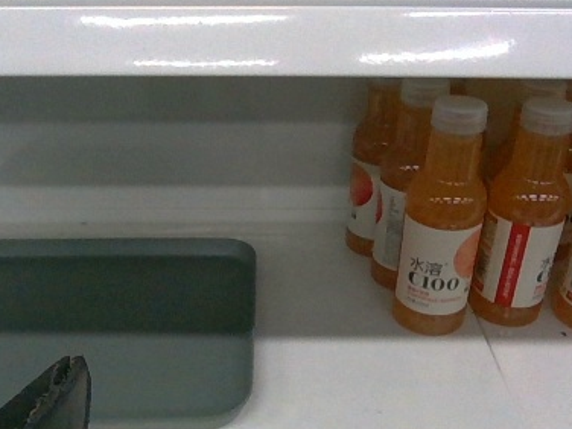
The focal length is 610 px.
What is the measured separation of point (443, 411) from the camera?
1.435ft

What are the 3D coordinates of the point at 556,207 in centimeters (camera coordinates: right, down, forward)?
(21.1, -0.5, 47.9)

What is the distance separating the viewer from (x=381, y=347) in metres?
0.500

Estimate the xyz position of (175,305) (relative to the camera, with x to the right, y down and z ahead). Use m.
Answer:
(-0.099, 0.081, 0.542)

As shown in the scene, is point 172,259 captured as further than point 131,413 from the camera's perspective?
Yes

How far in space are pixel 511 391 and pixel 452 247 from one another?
0.386 feet

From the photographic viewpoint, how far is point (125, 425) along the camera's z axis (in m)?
0.412

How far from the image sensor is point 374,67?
0.247 meters

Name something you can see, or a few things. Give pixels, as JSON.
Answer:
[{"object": "tray", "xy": [35, 330]}]

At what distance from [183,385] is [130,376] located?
0.141ft

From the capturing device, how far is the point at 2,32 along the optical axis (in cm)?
23.2

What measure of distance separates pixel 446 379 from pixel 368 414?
7.6cm

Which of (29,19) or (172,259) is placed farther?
(172,259)

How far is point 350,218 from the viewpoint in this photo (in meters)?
0.620

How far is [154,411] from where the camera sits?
42.3cm

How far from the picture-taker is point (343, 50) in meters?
0.244

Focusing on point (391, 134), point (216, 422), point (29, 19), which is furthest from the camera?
point (391, 134)

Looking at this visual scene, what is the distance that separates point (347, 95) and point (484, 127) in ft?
0.638
